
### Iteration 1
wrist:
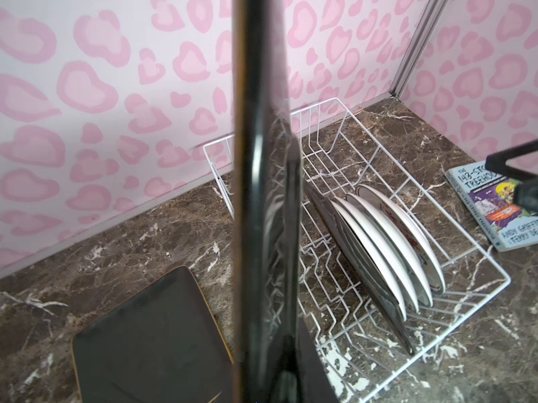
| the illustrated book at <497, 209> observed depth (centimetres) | 48.1 |
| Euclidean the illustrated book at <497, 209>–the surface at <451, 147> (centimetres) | 19.9 |

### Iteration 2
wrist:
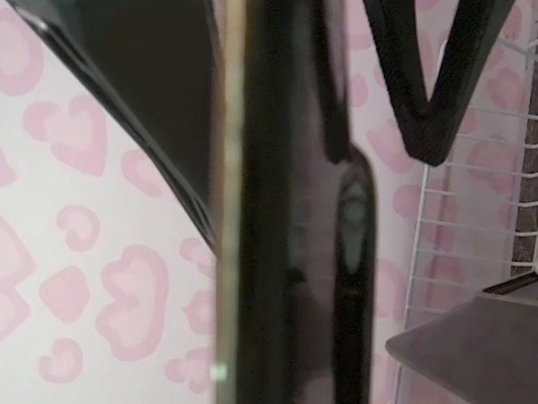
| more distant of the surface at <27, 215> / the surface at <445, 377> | surface at <27, 215> |
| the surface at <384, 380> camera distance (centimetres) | 52.1 |
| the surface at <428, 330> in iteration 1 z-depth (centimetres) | 38.9 |
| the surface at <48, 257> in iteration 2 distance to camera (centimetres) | 50.6 |
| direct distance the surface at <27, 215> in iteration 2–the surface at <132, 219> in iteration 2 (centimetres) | 9.2 |
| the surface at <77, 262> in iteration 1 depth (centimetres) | 46.2 |
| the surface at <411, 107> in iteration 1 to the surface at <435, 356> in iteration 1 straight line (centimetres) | 69.1 |
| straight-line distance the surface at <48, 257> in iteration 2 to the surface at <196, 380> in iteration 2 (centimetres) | 17.3 |
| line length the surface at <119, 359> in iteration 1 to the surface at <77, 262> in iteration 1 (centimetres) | 21.4 |
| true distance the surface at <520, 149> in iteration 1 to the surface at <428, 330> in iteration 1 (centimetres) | 32.0 |
